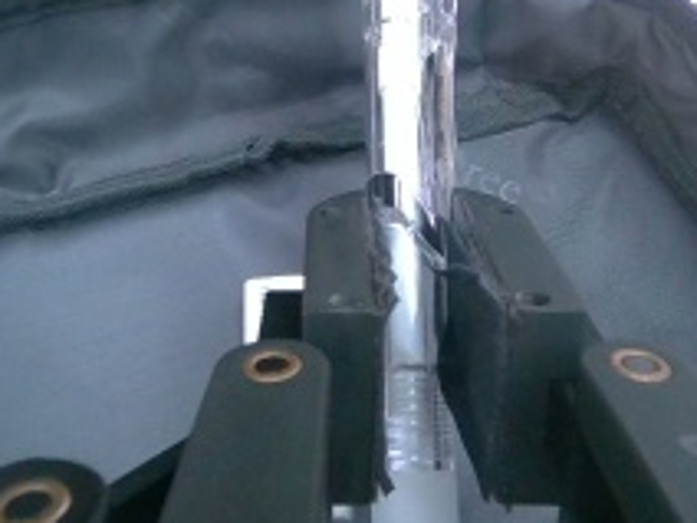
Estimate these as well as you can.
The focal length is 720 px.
Operator: Work out how far the surface at (271, 501) is from the surface at (294, 21). I need it in metres. Roughly is fine.
Robot: approx 0.12 m
Operator: Please tell me the depth of the surface at (37, 481) as seen from the camera. I need it in metres. Roughly is fine.
Robot: About 0.06 m.
Operator: Compute the norm of the vector from the surface at (415, 175) to the surface at (498, 166). I need it in metres. Roughly is fine.
Robot: ~0.06 m
Operator: In three-dimensional space, how far apart are the surface at (682, 212) and the surface at (50, 241)? I need it in metres. Roughly is fine.
Robot: Around 0.13 m.
Operator: What's the distance from my viewpoint to the surface at (498, 166)? I need it in metres. Roughly is fine.
Robot: 0.16 m.
Operator: How far is the surface at (682, 212) from me, looking through this camera? I need it in metres. Roughly is fine.
Robot: Its depth is about 0.15 m.
Operator: How far is the surface at (415, 175) from me, looking through this camera? I need it in metres. Roughly is fine.
Robot: Estimated at 0.10 m.
